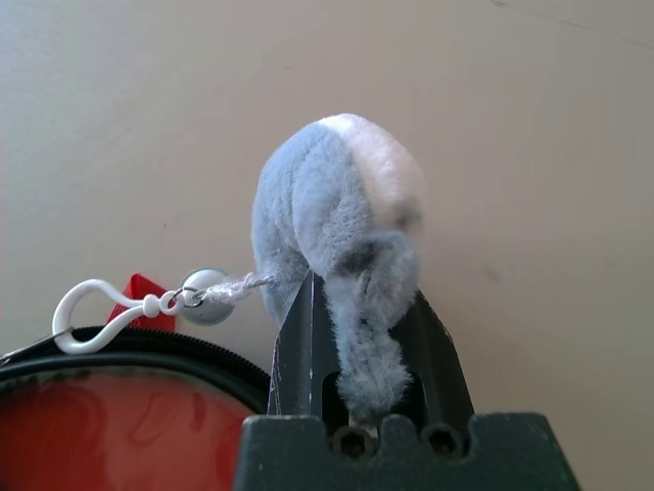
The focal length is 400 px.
Question: The spot at (412,413) is how far from the white clip at (87,312)?
Answer: 169mm

Question: How far does the spot at (305,401) sit from the spot at (164,345)?
Answer: 102mm

Question: How far is the white clip at (87,312) from where the picture was taken?
Answer: 188mm

Question: what depth is the spot at (337,396) at
Answer: 80mm

Question: What is the depth value of the spot at (305,401)?
Answer: 76mm

Question: Need the closer of the spot at (392,359) and the spot at (164,345) to the camera.
Answer: the spot at (392,359)

Question: How far from the camera would you say the spot at (464,353) is?
Answer: 172mm

